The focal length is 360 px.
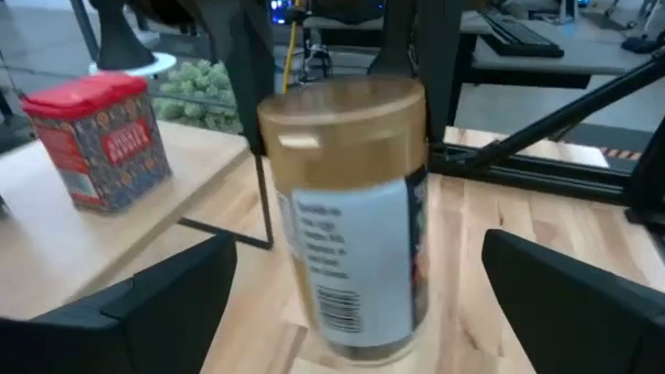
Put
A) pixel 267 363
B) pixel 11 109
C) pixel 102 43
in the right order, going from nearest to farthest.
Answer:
pixel 267 363 < pixel 102 43 < pixel 11 109

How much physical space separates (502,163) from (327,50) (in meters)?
0.594

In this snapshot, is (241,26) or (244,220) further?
(244,220)

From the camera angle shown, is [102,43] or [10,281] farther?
[102,43]

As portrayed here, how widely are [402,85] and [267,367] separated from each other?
0.281 meters

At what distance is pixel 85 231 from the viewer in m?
0.235

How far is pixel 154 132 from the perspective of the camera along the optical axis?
265 mm

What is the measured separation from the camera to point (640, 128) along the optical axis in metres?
2.288

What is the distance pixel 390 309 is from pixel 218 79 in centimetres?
49.8

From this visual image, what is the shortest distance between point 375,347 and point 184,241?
1.190 feet

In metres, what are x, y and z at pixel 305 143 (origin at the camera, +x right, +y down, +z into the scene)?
(-0.008, -0.013, 0.108)

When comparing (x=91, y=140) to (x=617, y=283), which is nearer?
(x=617, y=283)

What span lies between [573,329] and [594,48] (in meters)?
1.152

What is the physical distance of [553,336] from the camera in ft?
0.254

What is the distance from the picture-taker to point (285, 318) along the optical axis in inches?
13.80

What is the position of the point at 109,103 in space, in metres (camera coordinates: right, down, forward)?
(-0.142, -0.053, 0.223)

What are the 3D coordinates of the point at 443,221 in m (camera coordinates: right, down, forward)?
(0.148, 0.046, 0.475)

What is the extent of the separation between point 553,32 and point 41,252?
126.5 centimetres

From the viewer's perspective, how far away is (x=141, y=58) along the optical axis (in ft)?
5.514

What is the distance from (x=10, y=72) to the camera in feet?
10.114

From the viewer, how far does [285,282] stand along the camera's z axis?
0.388 metres

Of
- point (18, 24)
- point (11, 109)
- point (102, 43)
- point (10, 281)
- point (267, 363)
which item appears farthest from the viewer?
point (18, 24)

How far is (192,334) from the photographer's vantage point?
3.18 inches
